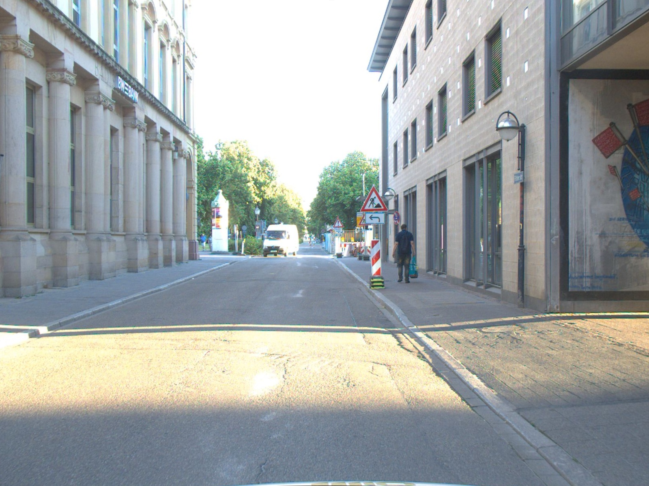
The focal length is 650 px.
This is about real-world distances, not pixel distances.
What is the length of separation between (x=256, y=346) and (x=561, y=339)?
4.34m

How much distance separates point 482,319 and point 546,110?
3.83 metres

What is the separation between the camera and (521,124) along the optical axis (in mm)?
13280

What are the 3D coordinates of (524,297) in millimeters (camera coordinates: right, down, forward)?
(3935, 1028, 12884)

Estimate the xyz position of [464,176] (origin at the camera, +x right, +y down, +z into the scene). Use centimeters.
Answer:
(394, -178, 1836)

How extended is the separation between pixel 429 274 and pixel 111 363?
16805 millimetres

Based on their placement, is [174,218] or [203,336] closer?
[203,336]

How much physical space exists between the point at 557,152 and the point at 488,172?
171 inches

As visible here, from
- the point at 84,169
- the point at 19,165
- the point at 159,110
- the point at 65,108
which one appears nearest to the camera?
the point at 19,165

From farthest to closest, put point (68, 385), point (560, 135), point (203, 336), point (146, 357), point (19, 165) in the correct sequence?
point (19, 165)
point (560, 135)
point (203, 336)
point (146, 357)
point (68, 385)

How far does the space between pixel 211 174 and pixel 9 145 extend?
62043 mm

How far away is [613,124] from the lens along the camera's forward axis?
11851mm

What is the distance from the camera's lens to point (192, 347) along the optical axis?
30.9ft

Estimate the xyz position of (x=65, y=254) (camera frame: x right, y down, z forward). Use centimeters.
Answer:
(-734, 32, 1864)

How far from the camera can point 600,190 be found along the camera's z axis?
11.8 metres

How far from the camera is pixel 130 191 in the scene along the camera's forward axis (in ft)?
86.1

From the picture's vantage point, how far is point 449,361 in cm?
841

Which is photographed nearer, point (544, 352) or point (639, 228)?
point (544, 352)

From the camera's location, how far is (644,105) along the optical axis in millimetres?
11845

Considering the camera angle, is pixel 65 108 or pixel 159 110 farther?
pixel 159 110

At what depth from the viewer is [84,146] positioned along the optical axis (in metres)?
21.6

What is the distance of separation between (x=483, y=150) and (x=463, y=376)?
9.92m

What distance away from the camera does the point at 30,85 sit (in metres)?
17.9
